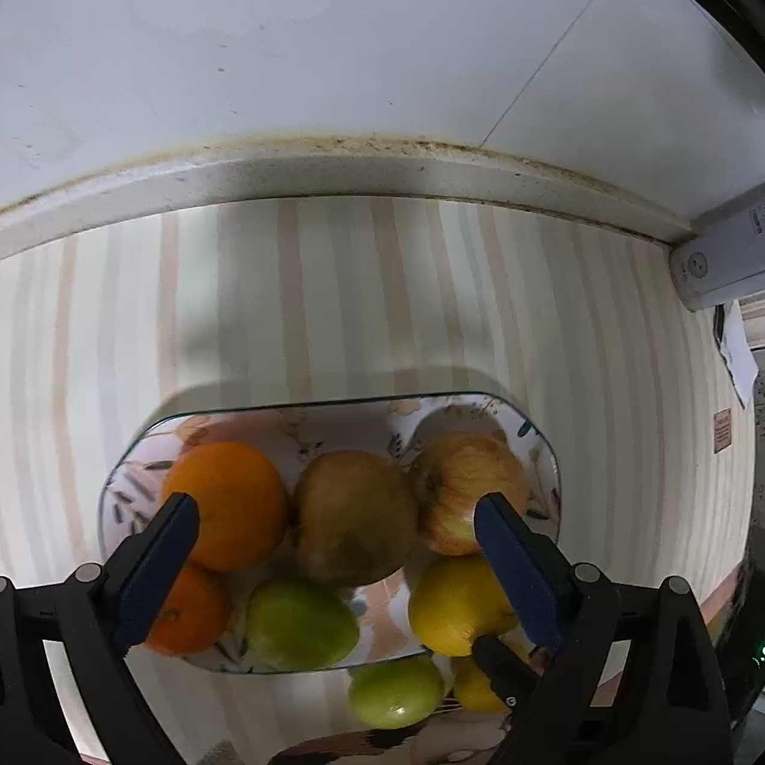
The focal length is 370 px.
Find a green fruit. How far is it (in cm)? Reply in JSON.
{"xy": [300, 627], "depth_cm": 14.8}
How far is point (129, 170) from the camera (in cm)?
17.1
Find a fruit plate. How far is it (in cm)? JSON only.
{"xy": [393, 428], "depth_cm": 20.3}
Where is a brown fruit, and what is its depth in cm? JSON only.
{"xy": [354, 499], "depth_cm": 14.6}
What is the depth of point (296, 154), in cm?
18.4
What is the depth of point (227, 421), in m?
0.184
